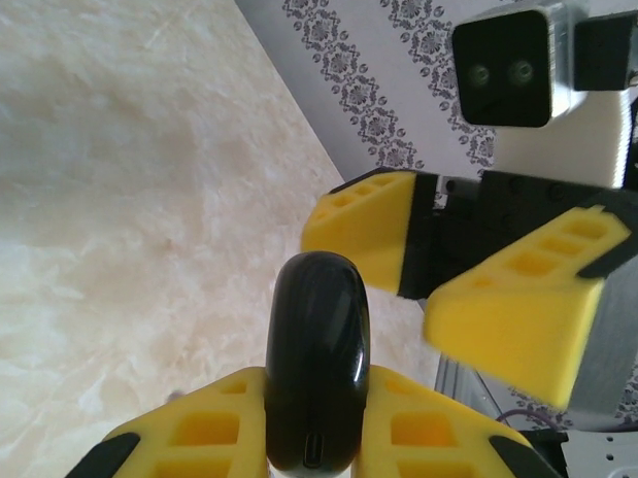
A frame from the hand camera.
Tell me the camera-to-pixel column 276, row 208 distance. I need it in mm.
463 mm
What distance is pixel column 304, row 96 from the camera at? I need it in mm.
700 mm
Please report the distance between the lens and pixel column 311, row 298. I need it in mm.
77 mm
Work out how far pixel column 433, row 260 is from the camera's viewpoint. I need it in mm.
200 mm
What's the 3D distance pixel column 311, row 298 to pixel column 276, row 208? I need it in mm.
391 mm
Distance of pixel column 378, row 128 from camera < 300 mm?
No
